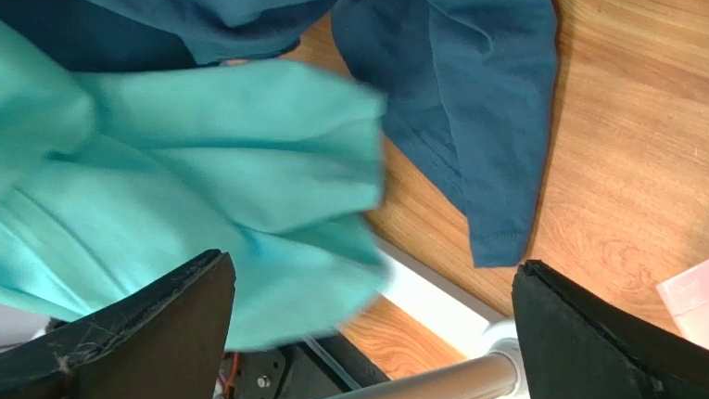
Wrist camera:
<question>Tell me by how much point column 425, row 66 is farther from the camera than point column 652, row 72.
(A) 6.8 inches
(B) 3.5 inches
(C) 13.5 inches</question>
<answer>B</answer>
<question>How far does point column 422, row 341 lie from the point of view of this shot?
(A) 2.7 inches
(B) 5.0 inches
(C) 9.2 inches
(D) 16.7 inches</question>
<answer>D</answer>
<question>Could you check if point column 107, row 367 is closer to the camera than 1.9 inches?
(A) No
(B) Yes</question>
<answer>A</answer>
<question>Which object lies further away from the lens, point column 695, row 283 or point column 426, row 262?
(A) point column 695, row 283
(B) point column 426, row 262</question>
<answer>B</answer>
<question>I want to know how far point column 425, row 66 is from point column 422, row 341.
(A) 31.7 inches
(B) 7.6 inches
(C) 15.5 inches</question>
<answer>B</answer>
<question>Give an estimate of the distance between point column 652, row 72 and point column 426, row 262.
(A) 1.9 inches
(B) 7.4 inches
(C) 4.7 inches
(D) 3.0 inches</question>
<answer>B</answer>
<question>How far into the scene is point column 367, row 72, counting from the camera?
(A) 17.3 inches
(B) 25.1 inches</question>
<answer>A</answer>
